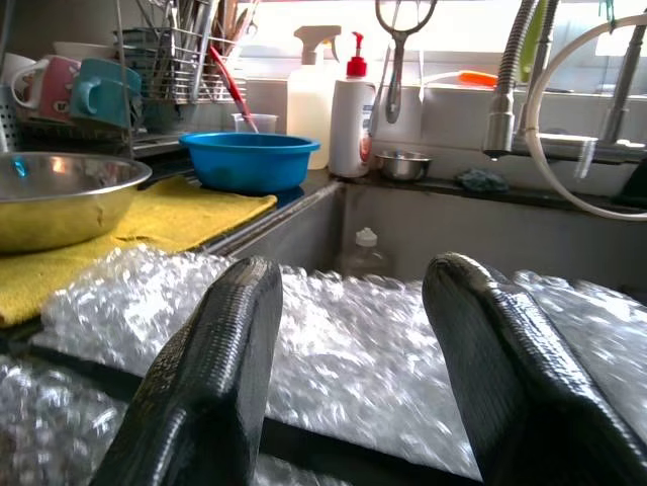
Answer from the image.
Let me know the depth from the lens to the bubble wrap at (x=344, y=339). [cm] ~14 cm
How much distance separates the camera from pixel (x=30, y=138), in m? ~0.55 m
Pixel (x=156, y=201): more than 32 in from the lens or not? nope
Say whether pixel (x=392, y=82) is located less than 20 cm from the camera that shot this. nope
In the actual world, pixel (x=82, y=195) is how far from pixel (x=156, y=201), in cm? ~14 cm
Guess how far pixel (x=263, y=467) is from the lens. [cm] ~11 cm
